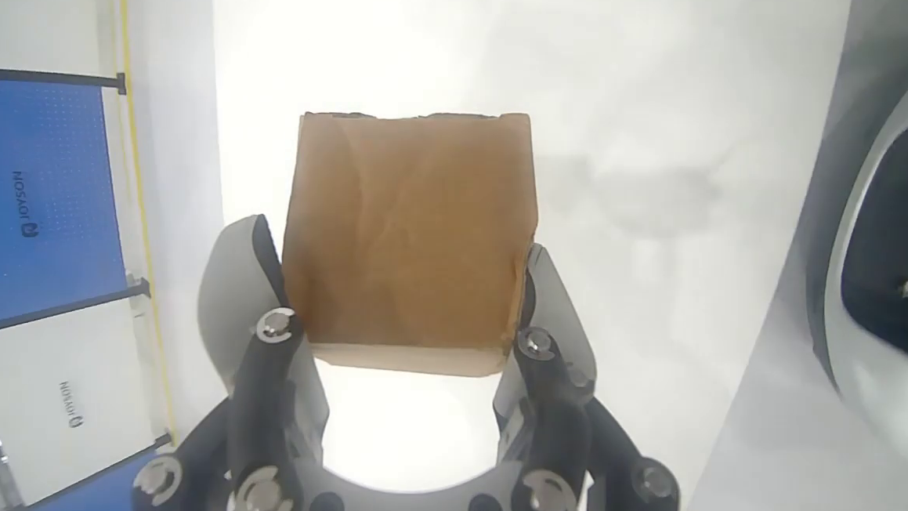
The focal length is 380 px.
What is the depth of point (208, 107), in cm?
190.0
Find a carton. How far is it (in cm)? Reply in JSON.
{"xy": [411, 247], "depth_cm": 12.0}
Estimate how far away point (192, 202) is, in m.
2.23
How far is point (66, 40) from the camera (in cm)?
213.9
